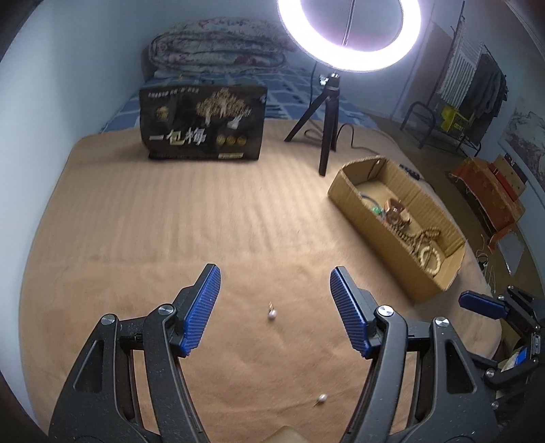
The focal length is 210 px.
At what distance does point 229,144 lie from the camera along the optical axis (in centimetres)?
36.4

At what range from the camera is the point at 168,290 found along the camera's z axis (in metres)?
0.219

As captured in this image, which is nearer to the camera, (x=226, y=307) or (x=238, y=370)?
(x=238, y=370)

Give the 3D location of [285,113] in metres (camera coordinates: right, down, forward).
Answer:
(0.038, -0.317, 0.601)

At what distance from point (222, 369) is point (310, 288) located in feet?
0.480

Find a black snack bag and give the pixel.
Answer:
(203, 124)

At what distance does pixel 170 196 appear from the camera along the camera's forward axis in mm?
310

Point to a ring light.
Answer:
[351,34]

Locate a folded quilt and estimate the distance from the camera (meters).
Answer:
[218, 44], 0.727 meters

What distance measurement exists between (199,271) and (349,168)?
0.287 meters

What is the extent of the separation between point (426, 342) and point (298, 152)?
1.430ft

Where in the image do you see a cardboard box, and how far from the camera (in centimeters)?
[347, 191], 30.8 centimeters

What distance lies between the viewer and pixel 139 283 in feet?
0.704

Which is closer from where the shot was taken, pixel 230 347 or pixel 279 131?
pixel 230 347

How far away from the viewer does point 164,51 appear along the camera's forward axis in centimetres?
65.1

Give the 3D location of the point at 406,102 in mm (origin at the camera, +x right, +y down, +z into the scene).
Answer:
(1423, -1205, 1668)

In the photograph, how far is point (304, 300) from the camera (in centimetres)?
24.2

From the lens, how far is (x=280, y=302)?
0.774ft

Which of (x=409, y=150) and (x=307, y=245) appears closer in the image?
(x=307, y=245)

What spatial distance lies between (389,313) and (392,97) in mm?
2292

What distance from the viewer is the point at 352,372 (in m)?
0.187

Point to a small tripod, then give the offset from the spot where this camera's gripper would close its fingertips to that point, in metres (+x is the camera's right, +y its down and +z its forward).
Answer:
(329, 116), offset (0.107, -0.223, 0.228)
